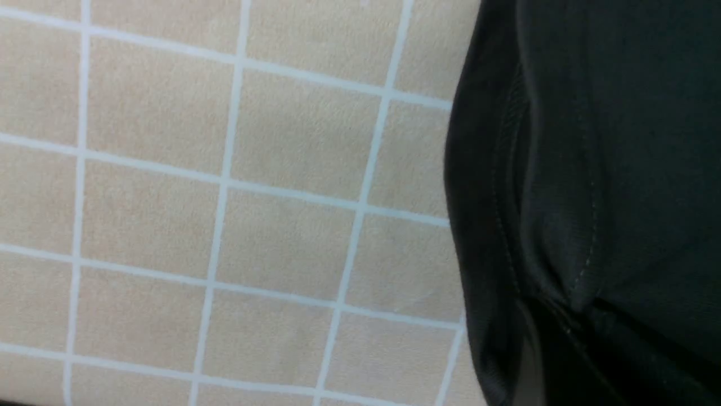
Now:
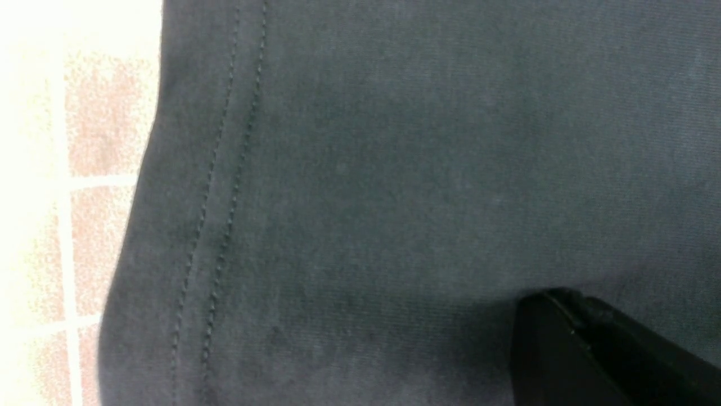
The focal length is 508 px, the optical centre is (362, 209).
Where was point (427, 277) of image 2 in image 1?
out of view
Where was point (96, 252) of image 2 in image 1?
out of view
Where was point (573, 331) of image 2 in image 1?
on the gripper
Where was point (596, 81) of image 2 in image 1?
out of view
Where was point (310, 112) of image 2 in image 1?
out of view
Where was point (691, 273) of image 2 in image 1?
out of view
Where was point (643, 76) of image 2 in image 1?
out of view
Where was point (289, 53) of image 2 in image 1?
out of view
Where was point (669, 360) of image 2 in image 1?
on the gripper
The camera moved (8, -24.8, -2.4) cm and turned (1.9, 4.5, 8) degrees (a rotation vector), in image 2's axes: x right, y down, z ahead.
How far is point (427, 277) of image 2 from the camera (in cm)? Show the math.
Match in image 1: out of view, so can't triangulate
Depth ≈ 10.3 cm
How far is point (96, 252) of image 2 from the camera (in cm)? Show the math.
Match in image 1: out of view, so can't triangulate
Depth ≈ 13.5 cm
